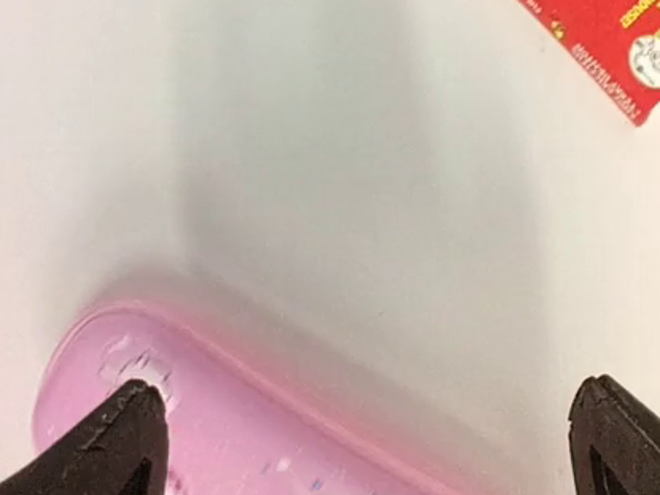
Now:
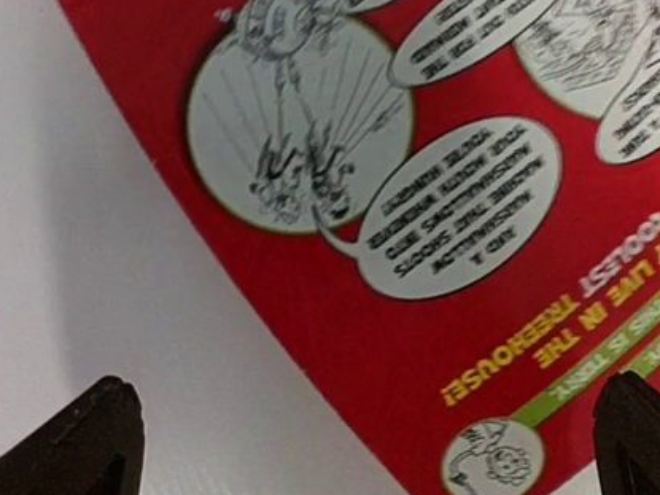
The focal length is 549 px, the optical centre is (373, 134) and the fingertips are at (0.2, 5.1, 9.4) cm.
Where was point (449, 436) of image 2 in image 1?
[629, 43]
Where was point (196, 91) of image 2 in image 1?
out of view
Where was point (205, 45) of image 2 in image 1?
out of view
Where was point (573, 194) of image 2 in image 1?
out of view
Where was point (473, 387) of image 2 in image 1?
[633, 19]
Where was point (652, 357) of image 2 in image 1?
out of view
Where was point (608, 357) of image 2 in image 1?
out of view
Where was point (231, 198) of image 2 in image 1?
out of view
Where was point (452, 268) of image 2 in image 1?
out of view
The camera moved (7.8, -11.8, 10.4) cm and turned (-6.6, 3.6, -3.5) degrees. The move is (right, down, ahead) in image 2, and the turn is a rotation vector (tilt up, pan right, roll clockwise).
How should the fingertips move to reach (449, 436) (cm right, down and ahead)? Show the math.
Same point in image 1: (629, 43)
Lens distortion: too large to triangulate
Depth ~ 10.3 cm
Right of the camera ~ 1.6 cm
Down from the camera ~ 6.3 cm
Offset = (right, down, depth) - fingertips = (1.6, 6.3, 10.3) - (0.2, 5.1, 9.4) = (1.4, 1.2, 0.9) cm
Between the fingers? maybe
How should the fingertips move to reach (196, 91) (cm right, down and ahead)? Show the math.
Same point in image 1: out of view, so can't triangulate
Depth ~ 11.0 cm
Right of the camera ~ -3.7 cm
Down from the camera ~ -0.9 cm
Offset = (right, down, depth) - fingertips = (-3.7, -0.9, 11.0) - (0.2, 5.1, 9.4) = (-3.9, -6.0, 1.6) cm
Between the fingers? no
